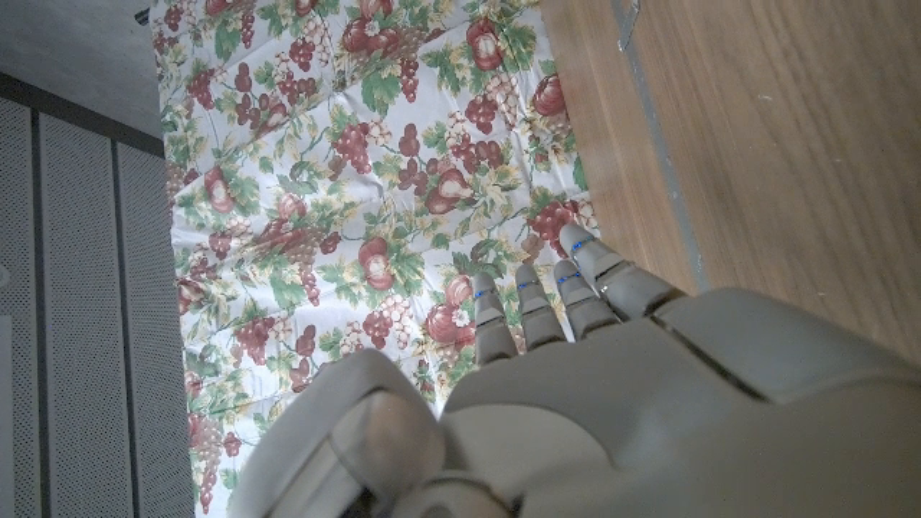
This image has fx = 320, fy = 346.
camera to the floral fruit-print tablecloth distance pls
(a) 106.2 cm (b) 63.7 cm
b
